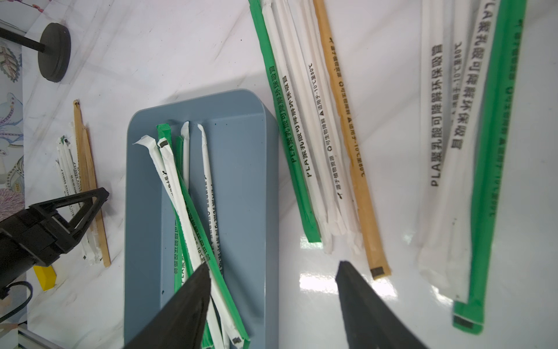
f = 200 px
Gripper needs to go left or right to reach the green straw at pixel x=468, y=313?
Right
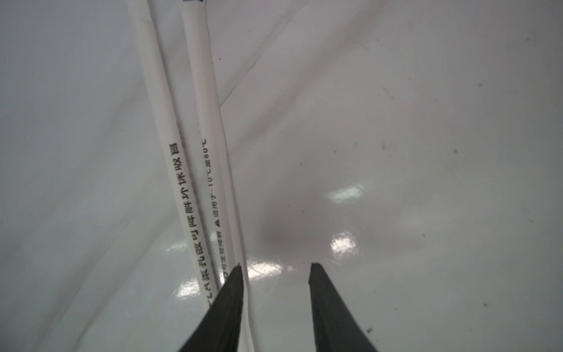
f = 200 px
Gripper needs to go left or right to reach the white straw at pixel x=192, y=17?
Left
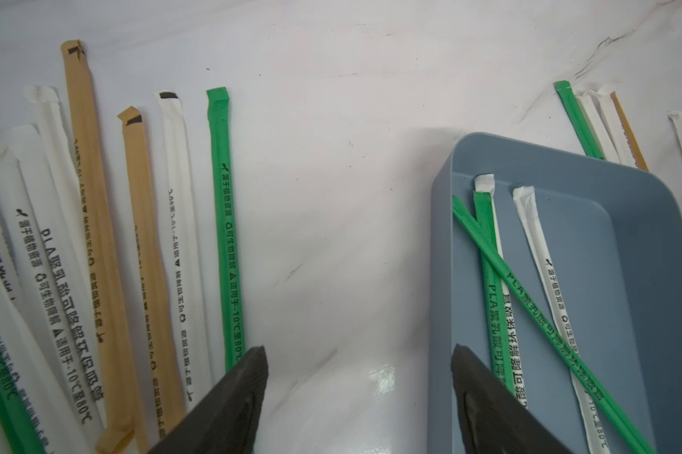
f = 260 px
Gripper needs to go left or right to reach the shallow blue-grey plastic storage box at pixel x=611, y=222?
Right
